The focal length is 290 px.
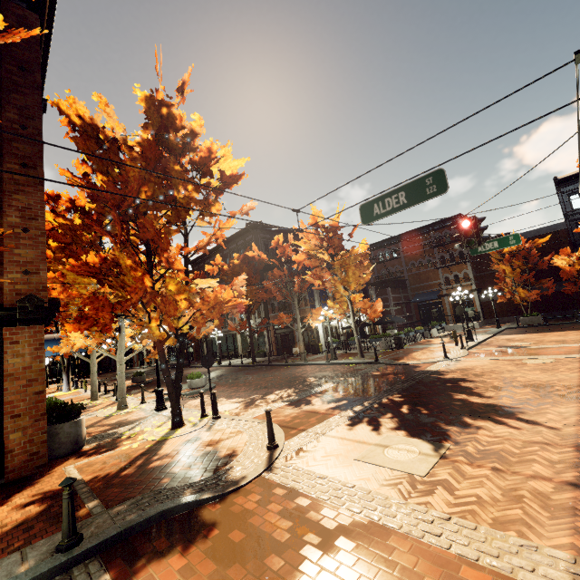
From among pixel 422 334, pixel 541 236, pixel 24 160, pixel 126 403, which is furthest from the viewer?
pixel 541 236

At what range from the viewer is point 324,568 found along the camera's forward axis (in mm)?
3162

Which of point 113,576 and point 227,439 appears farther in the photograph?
point 227,439

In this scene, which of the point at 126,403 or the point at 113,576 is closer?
the point at 113,576

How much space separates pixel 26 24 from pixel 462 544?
15.5 meters

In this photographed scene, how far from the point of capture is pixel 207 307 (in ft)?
29.2

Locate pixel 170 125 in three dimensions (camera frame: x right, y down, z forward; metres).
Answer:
(-3.75, -5.18, 9.12)

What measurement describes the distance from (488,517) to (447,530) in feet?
1.92

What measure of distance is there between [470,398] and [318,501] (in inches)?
237

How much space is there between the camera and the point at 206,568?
340cm

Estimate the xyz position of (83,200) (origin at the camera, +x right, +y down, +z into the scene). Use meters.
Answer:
(-9.29, -4.02, 13.07)

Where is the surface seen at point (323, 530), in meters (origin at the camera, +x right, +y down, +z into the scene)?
(0.44, 3.11, 3.75)

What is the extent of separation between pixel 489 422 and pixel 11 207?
12758 mm

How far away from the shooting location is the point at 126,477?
595 cm

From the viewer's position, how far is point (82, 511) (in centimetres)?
488

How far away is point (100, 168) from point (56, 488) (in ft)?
27.7

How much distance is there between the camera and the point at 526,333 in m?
20.2

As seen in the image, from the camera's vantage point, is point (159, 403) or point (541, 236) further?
point (541, 236)

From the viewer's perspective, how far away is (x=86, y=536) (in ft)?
13.6

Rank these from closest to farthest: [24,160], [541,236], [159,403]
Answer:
[24,160] → [159,403] → [541,236]

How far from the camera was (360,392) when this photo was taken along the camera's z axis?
415 inches

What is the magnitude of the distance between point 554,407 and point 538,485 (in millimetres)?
3731

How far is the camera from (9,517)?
5.02 meters
